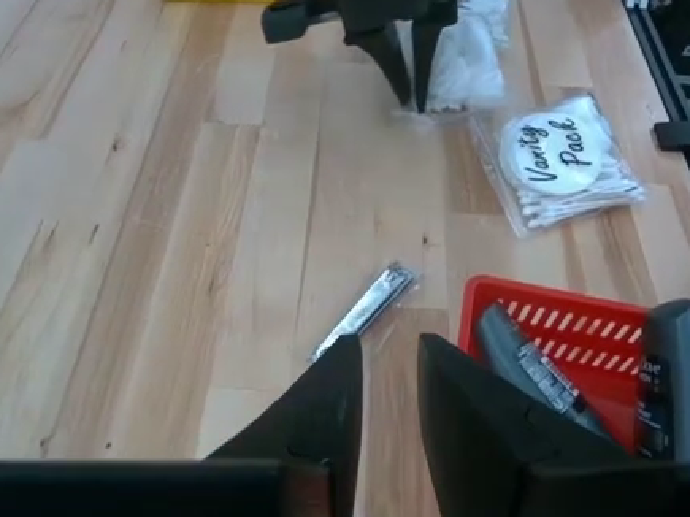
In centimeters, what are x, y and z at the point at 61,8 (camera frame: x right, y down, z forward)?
(-25.6, -22.6, 46.5)

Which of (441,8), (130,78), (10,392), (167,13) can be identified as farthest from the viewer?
(167,13)

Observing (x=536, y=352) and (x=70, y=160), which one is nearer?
(x=536, y=352)

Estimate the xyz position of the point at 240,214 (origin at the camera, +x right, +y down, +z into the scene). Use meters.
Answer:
(-0.069, -0.029, 0.343)

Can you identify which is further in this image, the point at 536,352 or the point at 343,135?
the point at 343,135

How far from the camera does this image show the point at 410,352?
293mm

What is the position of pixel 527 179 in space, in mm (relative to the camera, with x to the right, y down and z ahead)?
(121, -52, 340)

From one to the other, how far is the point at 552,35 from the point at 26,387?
1.589ft

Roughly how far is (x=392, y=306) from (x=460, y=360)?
8.64 inches

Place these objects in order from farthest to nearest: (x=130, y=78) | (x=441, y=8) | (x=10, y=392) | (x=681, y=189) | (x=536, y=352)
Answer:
(x=130, y=78), (x=681, y=189), (x=441, y=8), (x=10, y=392), (x=536, y=352)

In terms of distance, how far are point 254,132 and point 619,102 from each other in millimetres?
292

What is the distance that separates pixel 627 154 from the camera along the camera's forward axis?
38.1 cm

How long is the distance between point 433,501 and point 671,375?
4.87 inches

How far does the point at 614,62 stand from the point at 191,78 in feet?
1.173

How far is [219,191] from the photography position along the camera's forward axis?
0.354m

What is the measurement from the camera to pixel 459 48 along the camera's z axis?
392mm

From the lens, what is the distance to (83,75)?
1.367ft

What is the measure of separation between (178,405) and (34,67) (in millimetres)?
323

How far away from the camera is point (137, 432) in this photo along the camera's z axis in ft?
0.872

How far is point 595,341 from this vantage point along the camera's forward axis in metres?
0.262

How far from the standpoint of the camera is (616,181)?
1.115 ft

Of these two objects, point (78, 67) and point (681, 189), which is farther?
point (78, 67)

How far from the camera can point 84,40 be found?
441 millimetres
